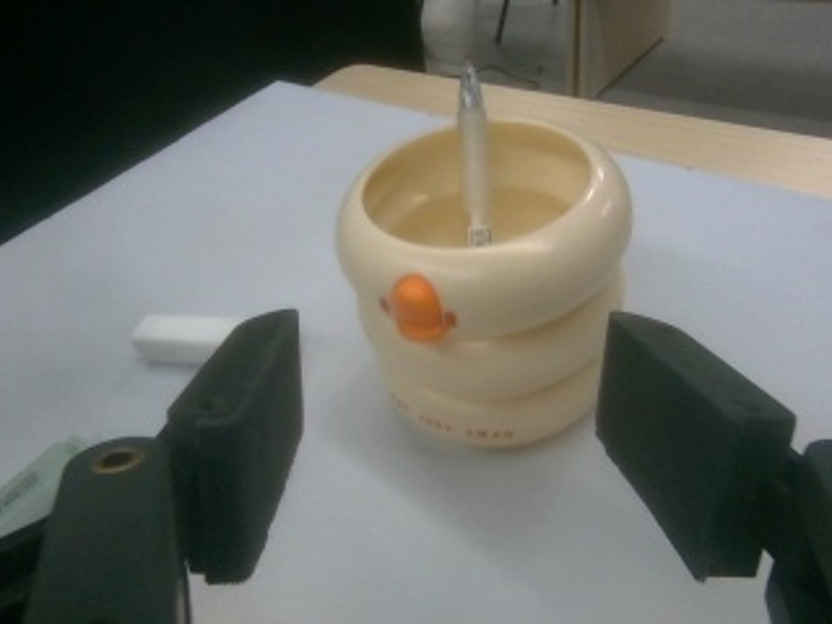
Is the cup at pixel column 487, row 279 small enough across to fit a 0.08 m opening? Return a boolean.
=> False
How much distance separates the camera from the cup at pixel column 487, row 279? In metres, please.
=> ~0.164 m.
